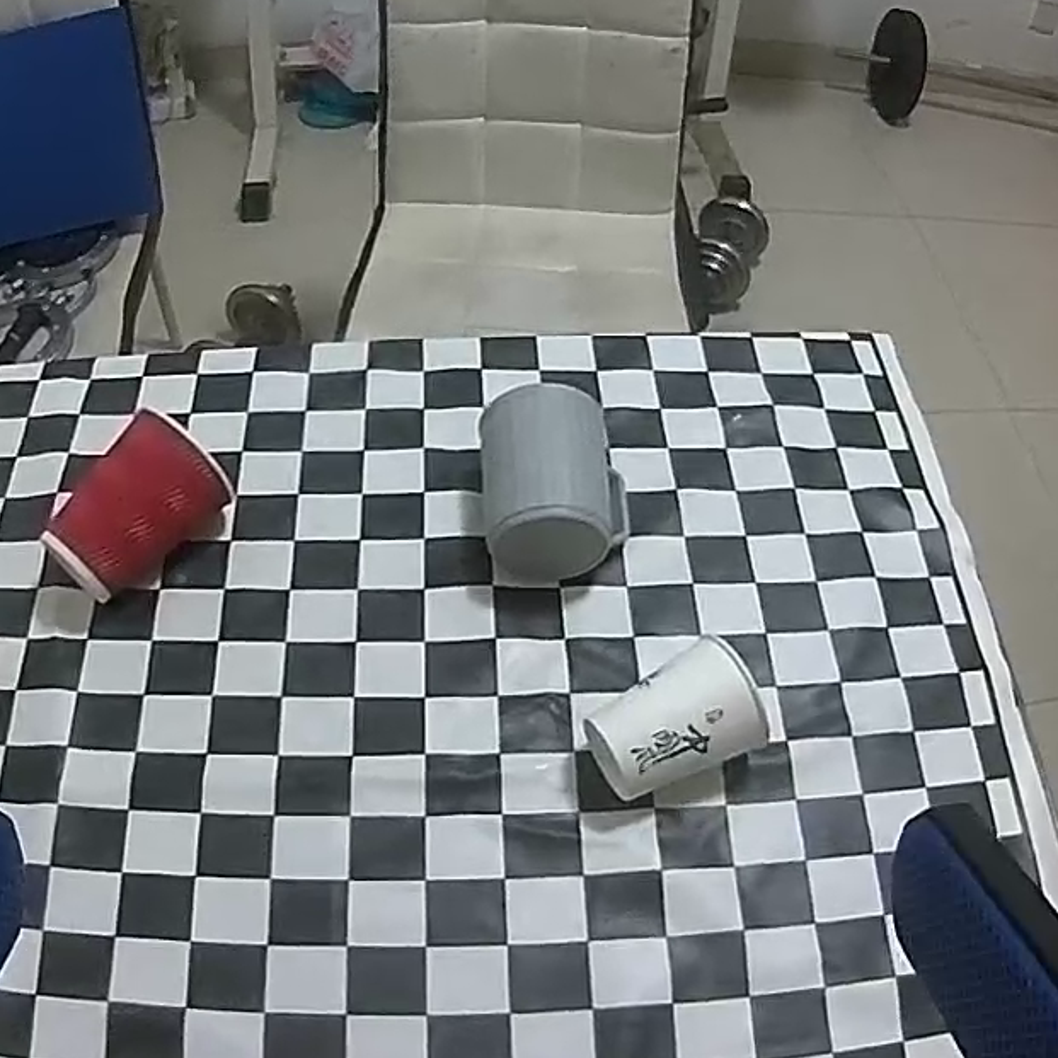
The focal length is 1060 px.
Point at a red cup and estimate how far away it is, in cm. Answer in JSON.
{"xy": [137, 498], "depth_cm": 66.0}
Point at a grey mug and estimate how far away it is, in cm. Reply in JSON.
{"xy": [542, 481], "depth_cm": 65.5}
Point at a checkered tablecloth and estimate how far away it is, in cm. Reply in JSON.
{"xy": [397, 992], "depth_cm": 53.8}
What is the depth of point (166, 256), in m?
2.06
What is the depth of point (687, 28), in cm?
123.5
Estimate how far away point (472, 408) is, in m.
0.80
